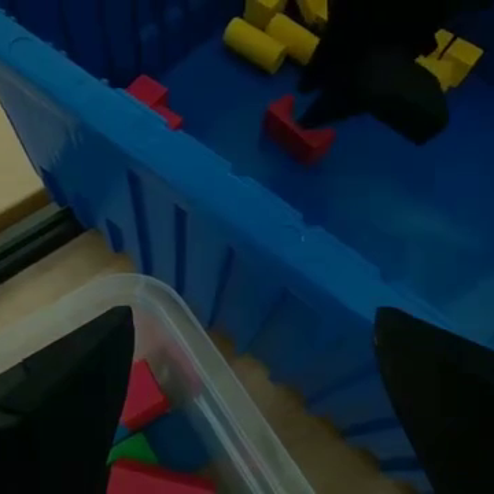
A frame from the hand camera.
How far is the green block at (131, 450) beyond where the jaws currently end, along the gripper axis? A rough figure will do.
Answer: 0.12 m ahead.
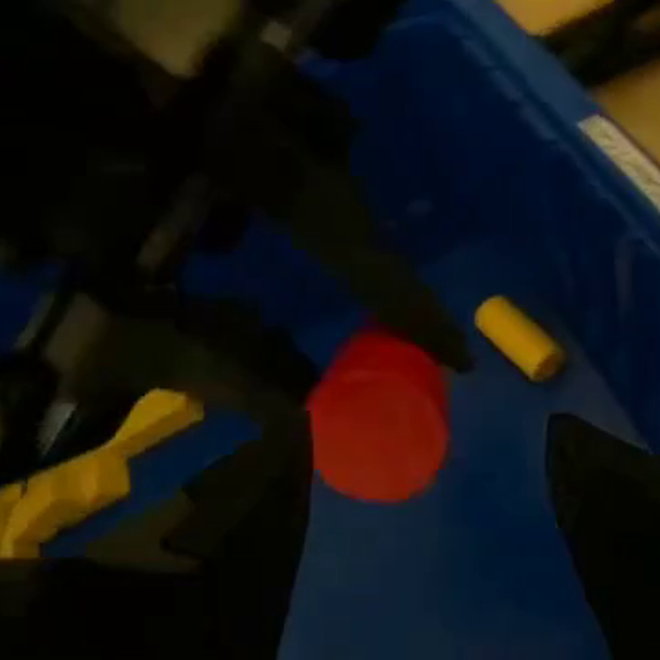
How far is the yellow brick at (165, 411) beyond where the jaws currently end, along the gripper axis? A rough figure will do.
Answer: 0.32 m ahead.
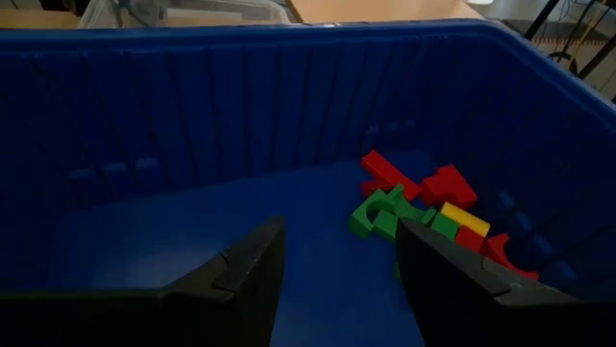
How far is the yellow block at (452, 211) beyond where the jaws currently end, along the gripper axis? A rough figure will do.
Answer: 0.27 m ahead.
